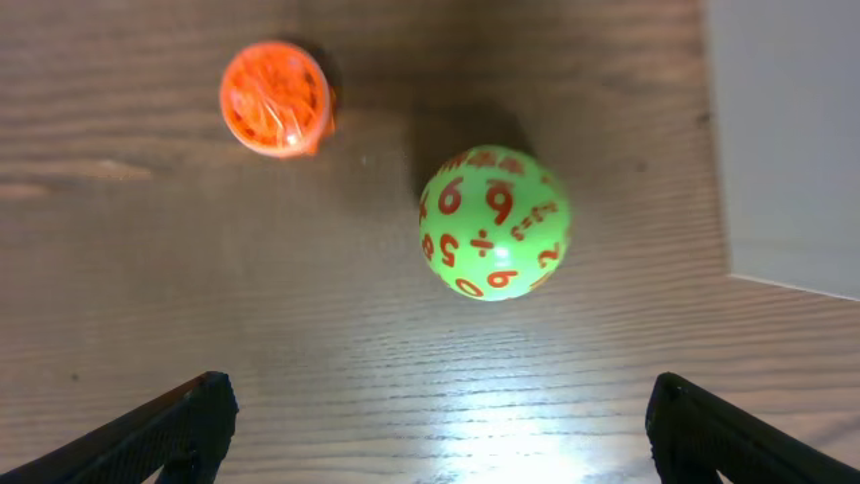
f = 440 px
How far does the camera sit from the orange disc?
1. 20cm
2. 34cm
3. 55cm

1

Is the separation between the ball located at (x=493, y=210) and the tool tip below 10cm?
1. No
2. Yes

2

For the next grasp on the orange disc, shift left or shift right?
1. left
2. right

1

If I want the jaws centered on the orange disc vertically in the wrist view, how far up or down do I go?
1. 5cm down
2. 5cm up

2

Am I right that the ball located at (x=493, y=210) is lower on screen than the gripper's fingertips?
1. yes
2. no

2

